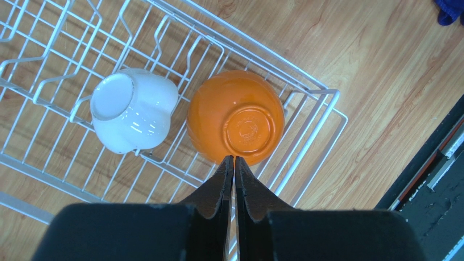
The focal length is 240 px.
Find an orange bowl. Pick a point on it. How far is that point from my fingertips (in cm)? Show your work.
Where the fingertips would meet: at (234, 162), depth ≈ 14.9 cm
Orange bowl: at (236, 120), depth ≈ 23.4 cm
Forward = object depth − fingertip depth = 23.4 − 14.9 = 8.5 cm
Right of the fingertips ≈ 0.2 cm
Down from the fingertips ≈ -3.1 cm
Straight-line distance = √(forward² + right² + down²) = √(8.5² + 0.2² + (-3.1)²) = 9.0 cm
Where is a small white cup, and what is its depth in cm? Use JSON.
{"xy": [134, 96], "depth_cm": 22.1}
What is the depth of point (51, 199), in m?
0.35
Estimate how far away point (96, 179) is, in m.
0.35
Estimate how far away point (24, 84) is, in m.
0.32
